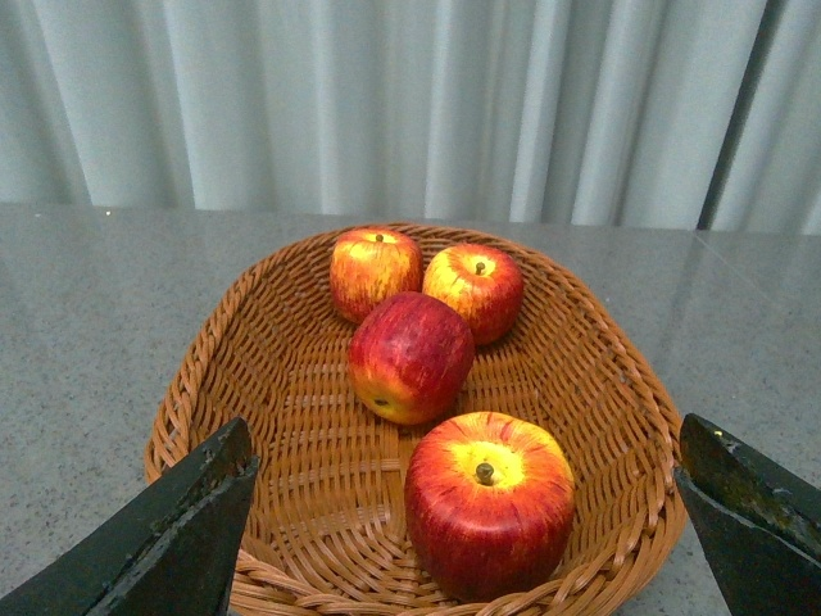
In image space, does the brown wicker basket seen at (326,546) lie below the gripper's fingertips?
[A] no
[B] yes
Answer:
[B]
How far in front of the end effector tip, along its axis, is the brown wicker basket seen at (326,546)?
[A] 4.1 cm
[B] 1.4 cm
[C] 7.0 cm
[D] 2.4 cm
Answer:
[C]
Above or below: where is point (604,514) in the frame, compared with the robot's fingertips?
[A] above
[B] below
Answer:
[B]
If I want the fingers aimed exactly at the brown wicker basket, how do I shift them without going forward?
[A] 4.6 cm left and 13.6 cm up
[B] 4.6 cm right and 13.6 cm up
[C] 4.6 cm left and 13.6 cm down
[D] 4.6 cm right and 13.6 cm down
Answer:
[C]
